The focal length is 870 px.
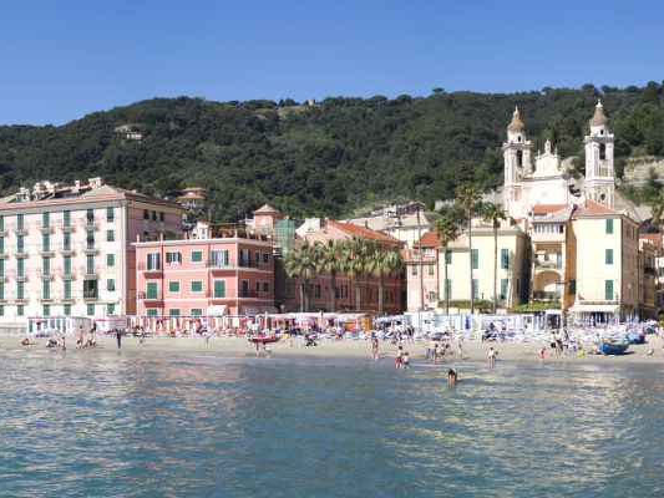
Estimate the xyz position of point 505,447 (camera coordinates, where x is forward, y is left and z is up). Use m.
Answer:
(26.97, -5.40, -6.20)

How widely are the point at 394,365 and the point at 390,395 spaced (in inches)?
561

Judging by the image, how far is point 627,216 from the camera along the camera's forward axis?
75.6 metres

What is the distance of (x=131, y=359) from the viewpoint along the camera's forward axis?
6005 centimetres

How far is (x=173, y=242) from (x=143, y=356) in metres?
17.5

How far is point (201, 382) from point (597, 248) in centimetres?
4244

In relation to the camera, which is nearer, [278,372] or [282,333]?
[278,372]

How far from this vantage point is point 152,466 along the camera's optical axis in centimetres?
2512

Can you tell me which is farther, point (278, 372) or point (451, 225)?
point (451, 225)

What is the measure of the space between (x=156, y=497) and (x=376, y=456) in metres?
7.07

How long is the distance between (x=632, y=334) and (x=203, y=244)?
36.3m

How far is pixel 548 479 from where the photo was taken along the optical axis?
23111 mm

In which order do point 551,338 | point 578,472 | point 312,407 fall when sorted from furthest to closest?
point 551,338 → point 312,407 → point 578,472

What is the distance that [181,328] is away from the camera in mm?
74598

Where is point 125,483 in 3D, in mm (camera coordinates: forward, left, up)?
(23239, 5496, -6246)

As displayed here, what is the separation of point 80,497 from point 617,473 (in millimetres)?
14327

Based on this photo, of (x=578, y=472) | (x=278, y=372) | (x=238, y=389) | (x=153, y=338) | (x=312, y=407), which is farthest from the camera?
(x=153, y=338)

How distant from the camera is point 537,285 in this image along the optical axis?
3049 inches

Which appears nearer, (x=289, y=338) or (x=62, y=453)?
(x=62, y=453)

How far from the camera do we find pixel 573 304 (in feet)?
248

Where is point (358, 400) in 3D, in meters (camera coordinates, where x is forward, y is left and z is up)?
(36.76, -1.11, -6.41)

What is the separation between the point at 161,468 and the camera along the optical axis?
2479 centimetres

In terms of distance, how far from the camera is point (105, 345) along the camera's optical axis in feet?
231
